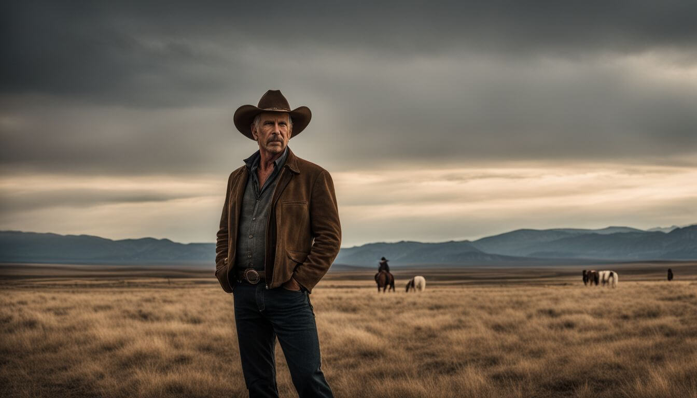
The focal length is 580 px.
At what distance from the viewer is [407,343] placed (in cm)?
1183

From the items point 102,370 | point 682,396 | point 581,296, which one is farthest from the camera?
point 581,296

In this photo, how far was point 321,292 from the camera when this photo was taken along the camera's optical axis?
114ft

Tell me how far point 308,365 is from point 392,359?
659 centimetres

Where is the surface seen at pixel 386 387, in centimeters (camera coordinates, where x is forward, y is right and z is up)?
(745, 49, -240)

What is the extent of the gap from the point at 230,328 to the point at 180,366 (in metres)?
4.19

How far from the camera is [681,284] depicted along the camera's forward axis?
124ft

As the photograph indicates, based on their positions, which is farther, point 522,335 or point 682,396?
point 522,335

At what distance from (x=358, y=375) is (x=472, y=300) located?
607 inches

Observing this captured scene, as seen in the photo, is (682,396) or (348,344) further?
(348,344)

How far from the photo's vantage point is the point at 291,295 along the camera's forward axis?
368 centimetres

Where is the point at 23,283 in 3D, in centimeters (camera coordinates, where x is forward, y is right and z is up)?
(6162, -3432, -889)

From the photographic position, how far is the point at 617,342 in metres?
10.8

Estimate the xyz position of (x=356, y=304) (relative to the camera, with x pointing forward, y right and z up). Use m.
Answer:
(21.08, 0.29, -3.83)

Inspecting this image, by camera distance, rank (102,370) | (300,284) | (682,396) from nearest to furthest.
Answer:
(300,284), (682,396), (102,370)

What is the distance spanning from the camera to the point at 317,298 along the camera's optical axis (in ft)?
82.9

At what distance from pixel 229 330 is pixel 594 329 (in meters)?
8.25

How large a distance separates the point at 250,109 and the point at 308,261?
113 centimetres

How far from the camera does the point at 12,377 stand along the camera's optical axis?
8375mm

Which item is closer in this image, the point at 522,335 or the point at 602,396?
the point at 602,396

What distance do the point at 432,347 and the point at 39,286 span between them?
45.9 m

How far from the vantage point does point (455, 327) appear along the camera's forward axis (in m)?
14.1

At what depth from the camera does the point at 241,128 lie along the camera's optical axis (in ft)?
14.3
